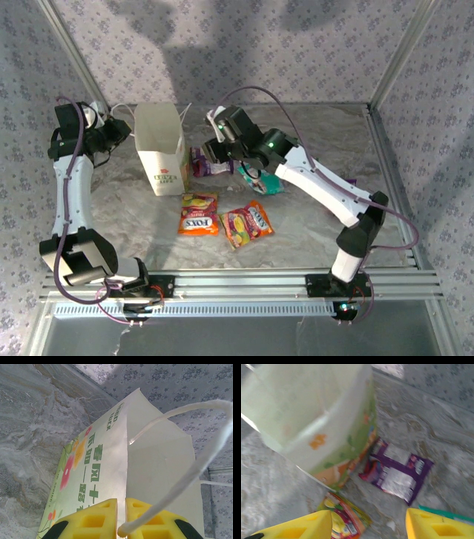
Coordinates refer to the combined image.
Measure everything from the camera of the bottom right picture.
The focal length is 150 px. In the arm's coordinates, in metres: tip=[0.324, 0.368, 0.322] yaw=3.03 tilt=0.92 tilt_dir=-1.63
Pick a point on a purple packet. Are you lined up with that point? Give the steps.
Purple packet: at (398, 475)
Spot straight below the gripper: (378, 532)
Gap right in the picture ≈ 0.056 m
Gap up in the picture ≈ 0.125 m
Picture right, in the arm's axes = (cos(yaw), sin(yaw)) = (cos(3.03), sin(3.03)) = (-0.994, 0.111)
Picture up, in the arm's axes = (-sin(yaw), cos(yaw)) = (-0.111, -0.994)
Move = gap right * picture right + gap up * picture up = 0.056 * (-0.994, 0.111) + 0.125 * (-0.111, -0.994) = (-0.070, -0.118) m
New position = tip + move = (0.324, 0.368) + (-0.070, -0.118) = (0.254, 0.250) m
Length of the move = sqrt((-0.070)^2 + (-0.118)^2) = 0.137 m
Lined up (within 0.02 m)? 0.137 >= 0.02, so no
